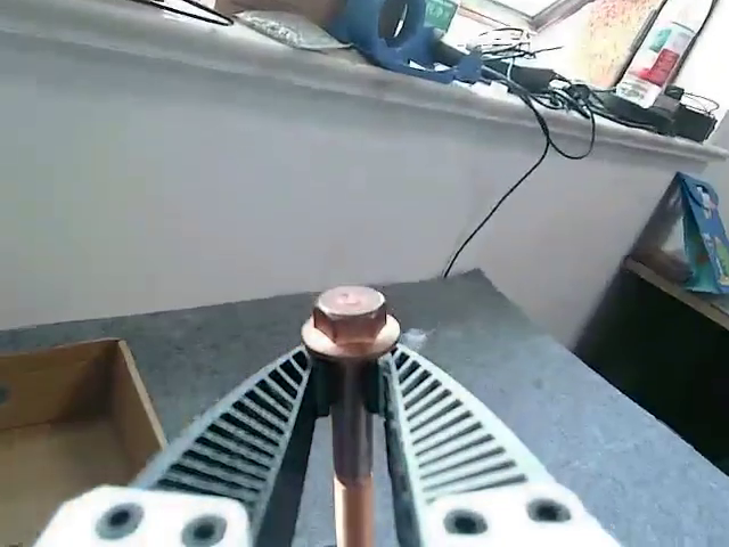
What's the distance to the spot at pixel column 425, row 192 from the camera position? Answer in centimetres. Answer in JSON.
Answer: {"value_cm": 59.8}
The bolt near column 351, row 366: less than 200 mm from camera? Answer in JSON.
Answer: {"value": true}
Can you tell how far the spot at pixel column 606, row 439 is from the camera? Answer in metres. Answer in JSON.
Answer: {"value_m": 0.526}
